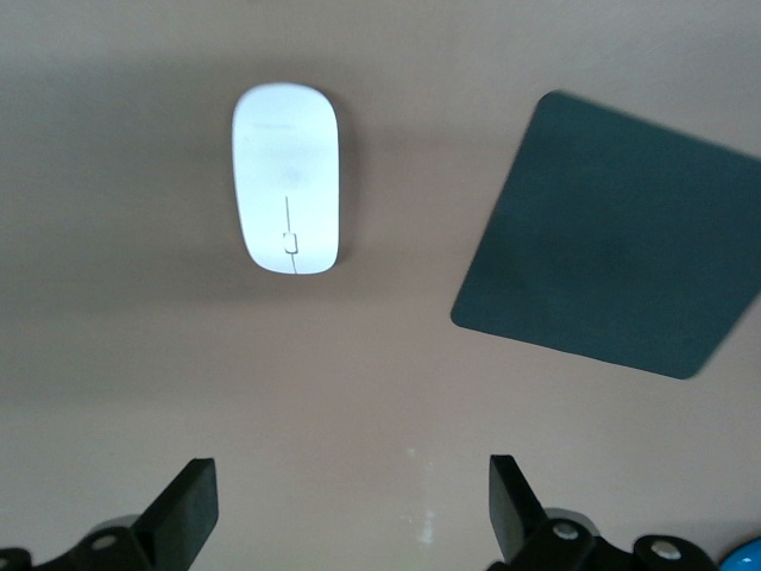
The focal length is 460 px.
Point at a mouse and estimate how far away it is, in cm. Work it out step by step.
Location: (287, 179)
Opposite edges: (285, 83), (285, 273)
Apparent size = 273 - 83 = 190 px
True size ≈ 11.1 cm
Depth = focal length × true size / apparent size = 460 × 11.1 / 190 = 26.9 cm
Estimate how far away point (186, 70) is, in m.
0.248
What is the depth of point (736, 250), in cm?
30.6
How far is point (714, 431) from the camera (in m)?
0.390
